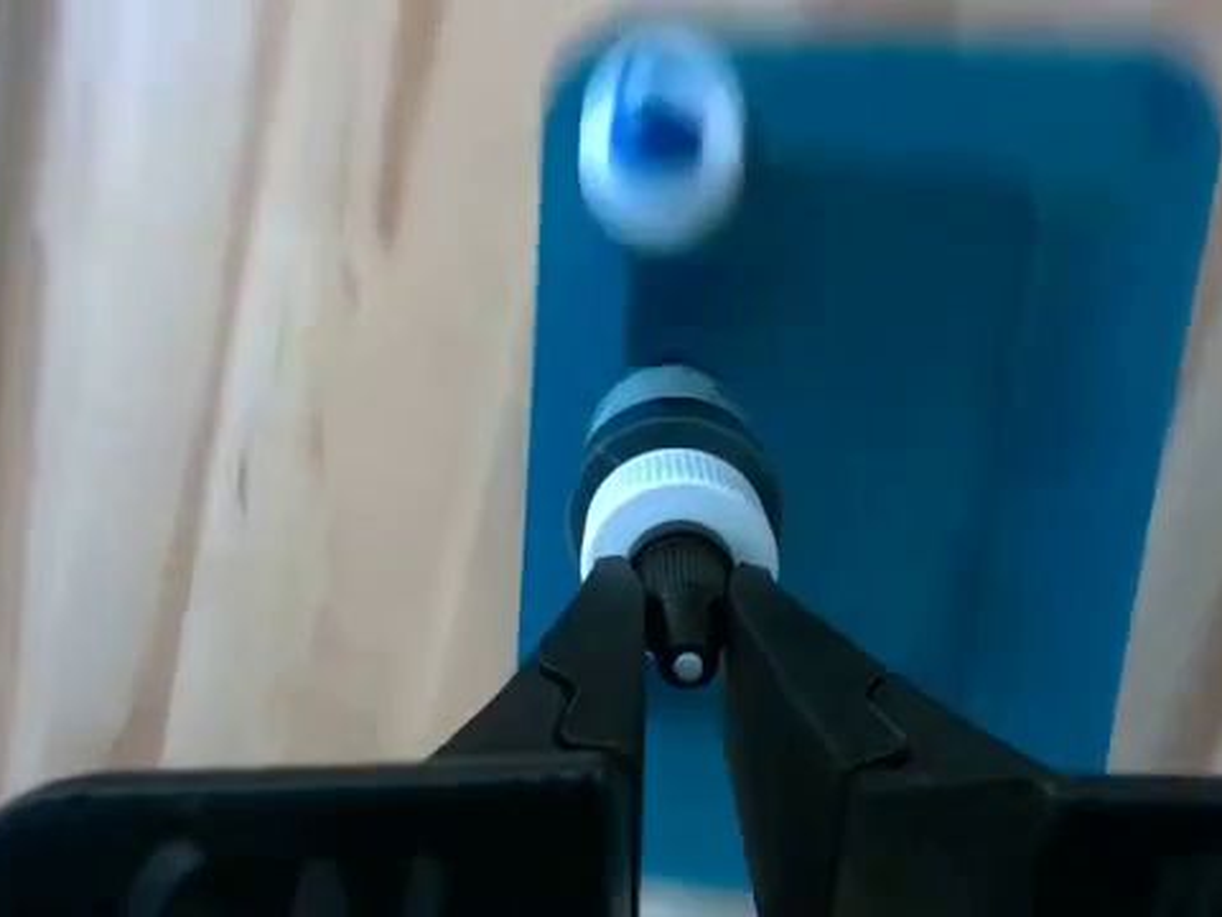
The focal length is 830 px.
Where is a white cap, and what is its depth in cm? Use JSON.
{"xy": [675, 487], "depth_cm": 11.4}
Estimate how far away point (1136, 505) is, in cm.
23.0
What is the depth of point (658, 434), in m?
0.13
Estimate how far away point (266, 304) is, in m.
0.25
